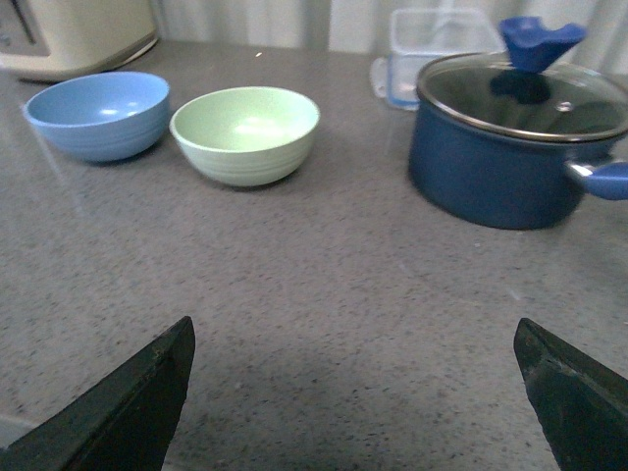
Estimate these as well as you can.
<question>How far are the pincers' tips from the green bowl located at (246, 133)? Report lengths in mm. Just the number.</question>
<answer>345</answer>
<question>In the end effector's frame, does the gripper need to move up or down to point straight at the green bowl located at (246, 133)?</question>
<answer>down</answer>
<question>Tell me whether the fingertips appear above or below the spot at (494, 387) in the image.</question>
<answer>above</answer>
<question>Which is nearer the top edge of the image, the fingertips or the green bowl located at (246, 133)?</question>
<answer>the green bowl located at (246, 133)</answer>
